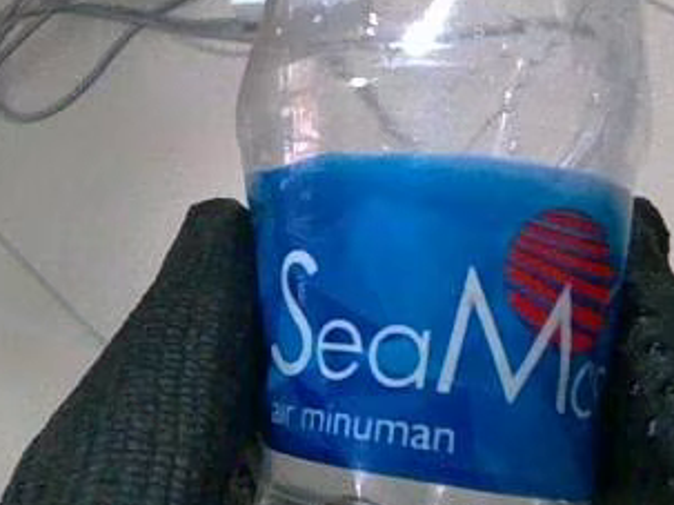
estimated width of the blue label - 29 millimetres
